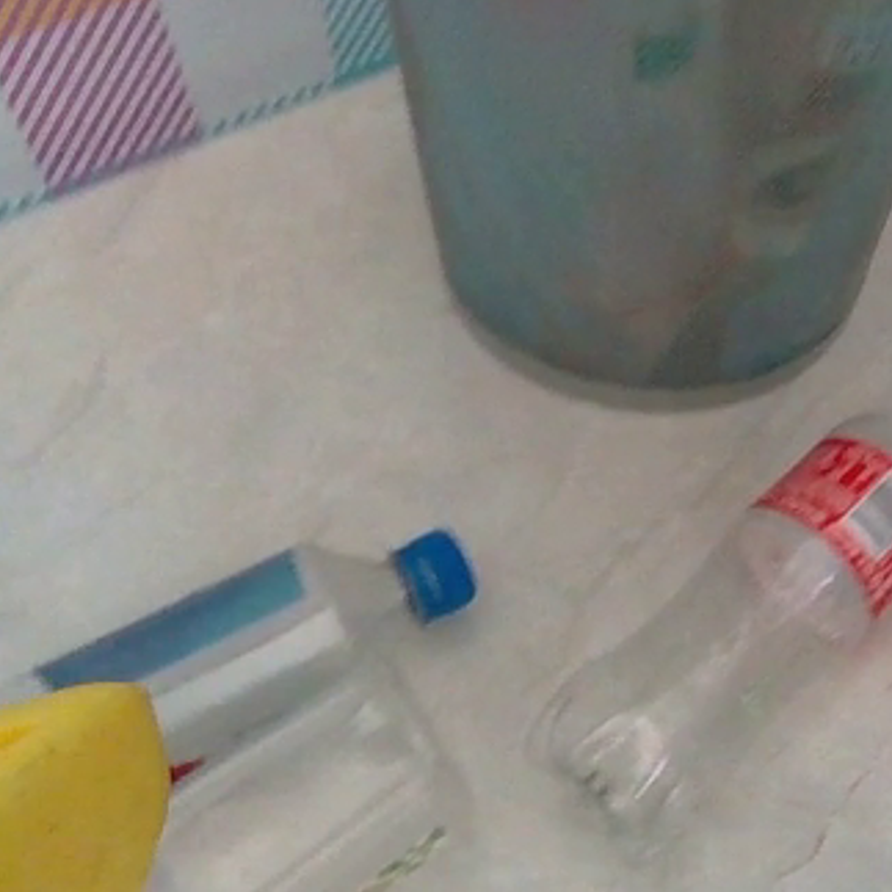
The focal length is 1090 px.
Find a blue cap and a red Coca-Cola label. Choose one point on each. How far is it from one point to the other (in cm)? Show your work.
Blue cap: pixel (434, 570), depth ≈ 38.9 cm
Red Coca-Cola label: pixel (851, 492), depth ≈ 39.1 cm
Gap in the image plane ≈ 15.2 cm
Depth gap = 39.1 - 38.9 = 0.2 cm
Straight-line distance = √(gap in the image plane² + depth gap²) = √(15.2² + 0.2²) = 15.2 cm
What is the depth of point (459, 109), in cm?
39.7
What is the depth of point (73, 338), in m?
0.51
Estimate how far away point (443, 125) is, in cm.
41.5
